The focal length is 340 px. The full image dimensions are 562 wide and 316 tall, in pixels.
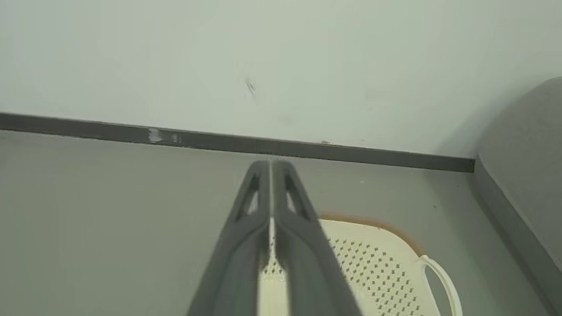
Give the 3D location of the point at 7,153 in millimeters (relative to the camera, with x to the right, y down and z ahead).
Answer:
(-537, -6, 639)

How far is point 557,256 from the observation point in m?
0.553

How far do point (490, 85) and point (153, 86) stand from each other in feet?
2.248

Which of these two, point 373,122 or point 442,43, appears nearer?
point 442,43

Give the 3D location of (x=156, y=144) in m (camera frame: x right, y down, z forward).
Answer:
(-0.274, -0.029, 0.737)

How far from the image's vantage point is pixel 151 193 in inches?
25.36

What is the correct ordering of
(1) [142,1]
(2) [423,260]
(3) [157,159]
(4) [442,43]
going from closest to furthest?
(2) [423,260] → (1) [142,1] → (4) [442,43] → (3) [157,159]

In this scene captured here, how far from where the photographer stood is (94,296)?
1.623 ft

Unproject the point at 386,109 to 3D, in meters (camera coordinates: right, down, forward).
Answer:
(0.225, -0.103, 0.718)

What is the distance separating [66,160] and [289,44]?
49.2cm

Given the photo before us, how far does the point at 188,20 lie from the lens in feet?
1.809

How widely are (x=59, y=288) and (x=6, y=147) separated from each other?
0.345 m

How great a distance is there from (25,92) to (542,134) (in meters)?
0.961

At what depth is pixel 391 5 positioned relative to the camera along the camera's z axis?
553 millimetres

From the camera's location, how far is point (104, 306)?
490 millimetres

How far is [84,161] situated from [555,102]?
0.882 meters

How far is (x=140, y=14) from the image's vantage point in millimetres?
537

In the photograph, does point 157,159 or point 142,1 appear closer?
point 142,1

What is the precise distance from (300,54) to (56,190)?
50.9 cm

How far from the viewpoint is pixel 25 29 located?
53.8 cm

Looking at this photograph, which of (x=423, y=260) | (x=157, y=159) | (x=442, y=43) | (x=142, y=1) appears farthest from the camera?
(x=157, y=159)

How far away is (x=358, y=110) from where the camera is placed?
2.352ft

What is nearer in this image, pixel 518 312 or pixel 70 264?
pixel 70 264
